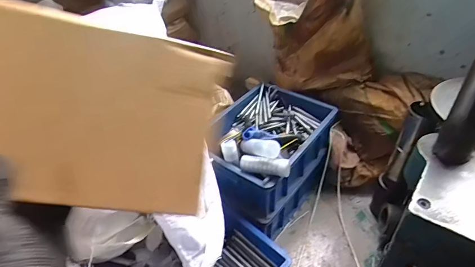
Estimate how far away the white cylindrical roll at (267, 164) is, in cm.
82.9
